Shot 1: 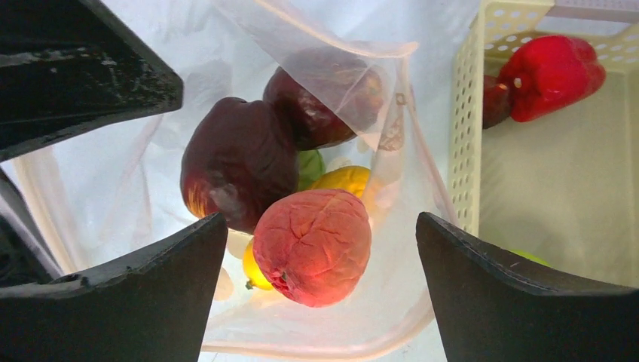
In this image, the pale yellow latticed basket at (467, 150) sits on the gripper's right.
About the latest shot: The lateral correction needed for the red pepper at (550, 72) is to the right.
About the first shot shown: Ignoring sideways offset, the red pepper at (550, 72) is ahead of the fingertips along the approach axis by 173 millimetres.
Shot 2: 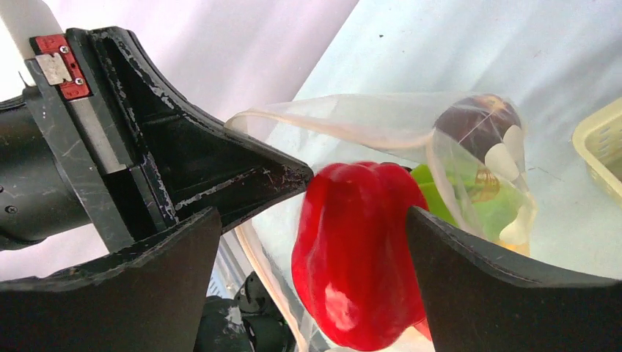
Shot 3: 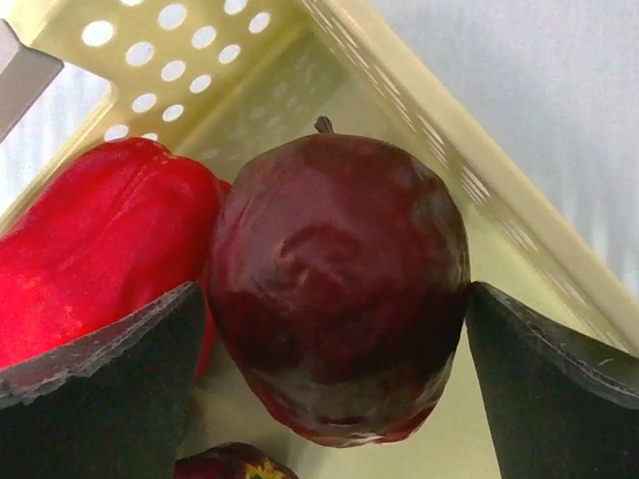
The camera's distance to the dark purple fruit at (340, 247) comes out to 109 millimetres.
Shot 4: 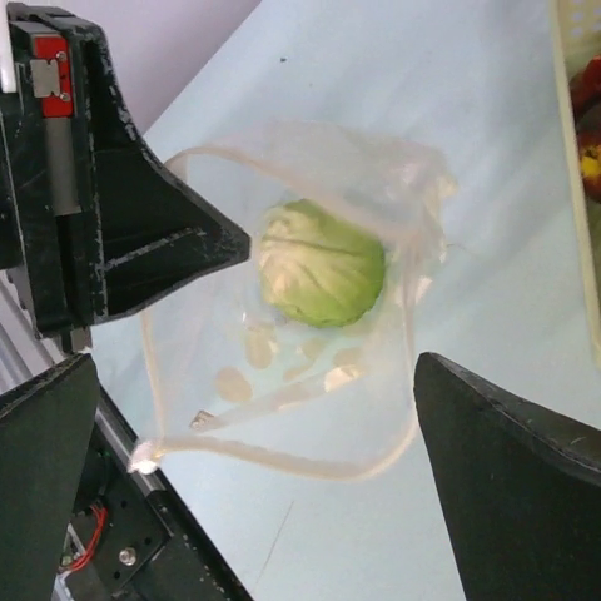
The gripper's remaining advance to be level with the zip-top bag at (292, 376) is 156 millimetres.
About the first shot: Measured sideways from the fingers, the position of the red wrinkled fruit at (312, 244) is 4 millimetres to the left.
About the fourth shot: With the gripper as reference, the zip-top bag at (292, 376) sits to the right.
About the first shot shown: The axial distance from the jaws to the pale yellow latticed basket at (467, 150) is 122 millimetres.
